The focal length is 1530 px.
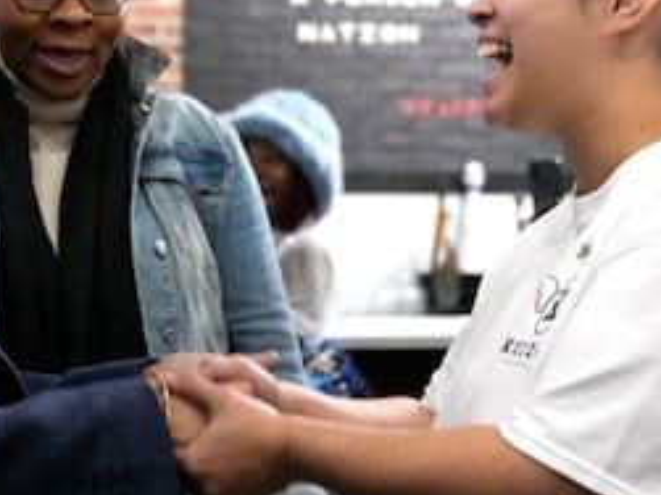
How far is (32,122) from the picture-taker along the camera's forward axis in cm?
214

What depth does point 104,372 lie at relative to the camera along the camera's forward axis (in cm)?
159

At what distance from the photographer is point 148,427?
1.32 m

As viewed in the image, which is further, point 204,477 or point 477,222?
point 477,222

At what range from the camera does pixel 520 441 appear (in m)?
1.33

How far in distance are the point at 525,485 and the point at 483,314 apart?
358 millimetres

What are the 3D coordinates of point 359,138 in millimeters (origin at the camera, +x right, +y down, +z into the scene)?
(110, -425, 6033)

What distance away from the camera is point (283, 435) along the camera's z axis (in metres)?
1.50

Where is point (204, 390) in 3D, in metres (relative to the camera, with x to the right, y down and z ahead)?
(-0.12, 0.14, 1.45)

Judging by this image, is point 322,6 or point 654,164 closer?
point 654,164

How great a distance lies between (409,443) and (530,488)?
126mm

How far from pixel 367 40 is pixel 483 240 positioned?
2.94 feet

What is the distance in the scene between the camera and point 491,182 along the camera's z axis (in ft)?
20.1

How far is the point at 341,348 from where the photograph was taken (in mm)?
3891

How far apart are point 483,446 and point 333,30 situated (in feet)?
15.5

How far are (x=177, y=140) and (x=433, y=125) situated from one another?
4010 millimetres

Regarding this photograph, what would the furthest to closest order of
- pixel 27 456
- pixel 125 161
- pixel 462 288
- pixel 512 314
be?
pixel 462 288
pixel 125 161
pixel 512 314
pixel 27 456

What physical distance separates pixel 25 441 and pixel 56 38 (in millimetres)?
953

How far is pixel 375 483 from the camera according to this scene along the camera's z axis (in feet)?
4.62

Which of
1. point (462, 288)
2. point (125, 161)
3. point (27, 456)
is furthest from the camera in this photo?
point (462, 288)

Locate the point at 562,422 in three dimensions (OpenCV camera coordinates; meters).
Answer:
(0.19, 0.15, 1.32)

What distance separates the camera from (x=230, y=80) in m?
5.92

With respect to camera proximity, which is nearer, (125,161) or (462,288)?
(125,161)
